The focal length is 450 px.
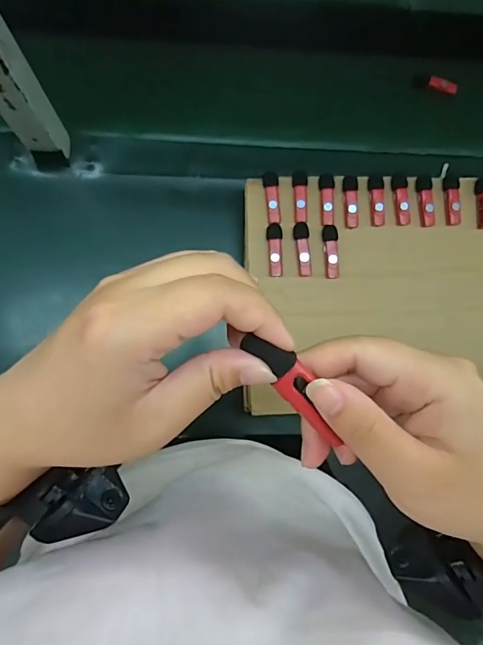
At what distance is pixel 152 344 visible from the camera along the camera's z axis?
0.159 meters

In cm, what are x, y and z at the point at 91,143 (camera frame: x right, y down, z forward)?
(-20.2, -24.0, 60.4)

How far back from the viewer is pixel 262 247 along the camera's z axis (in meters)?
0.560

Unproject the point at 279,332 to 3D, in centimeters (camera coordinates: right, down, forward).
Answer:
(1.5, 0.4, 18.2)

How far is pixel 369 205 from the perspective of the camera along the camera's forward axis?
0.569 m

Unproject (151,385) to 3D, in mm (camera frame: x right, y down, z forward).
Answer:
(-36, 25, 177)

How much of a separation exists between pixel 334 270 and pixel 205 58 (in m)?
0.308

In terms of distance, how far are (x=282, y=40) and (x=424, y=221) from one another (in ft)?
1.460

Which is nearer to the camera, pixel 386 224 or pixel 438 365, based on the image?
pixel 438 365

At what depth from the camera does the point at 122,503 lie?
0.244m

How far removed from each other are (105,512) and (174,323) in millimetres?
136

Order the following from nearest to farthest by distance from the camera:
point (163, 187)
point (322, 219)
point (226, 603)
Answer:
point (226, 603) → point (322, 219) → point (163, 187)

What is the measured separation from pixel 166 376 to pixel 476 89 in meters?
0.736

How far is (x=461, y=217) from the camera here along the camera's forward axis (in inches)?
22.72

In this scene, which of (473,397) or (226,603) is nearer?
(473,397)

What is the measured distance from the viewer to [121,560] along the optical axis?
8.39 inches

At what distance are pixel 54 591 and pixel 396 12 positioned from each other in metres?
0.876

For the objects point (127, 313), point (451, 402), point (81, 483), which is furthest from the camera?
point (81, 483)

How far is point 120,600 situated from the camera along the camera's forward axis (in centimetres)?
19.3

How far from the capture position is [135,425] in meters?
0.174

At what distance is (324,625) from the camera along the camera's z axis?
7.93 inches

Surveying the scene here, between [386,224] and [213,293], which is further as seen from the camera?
[386,224]

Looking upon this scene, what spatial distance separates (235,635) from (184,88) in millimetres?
571
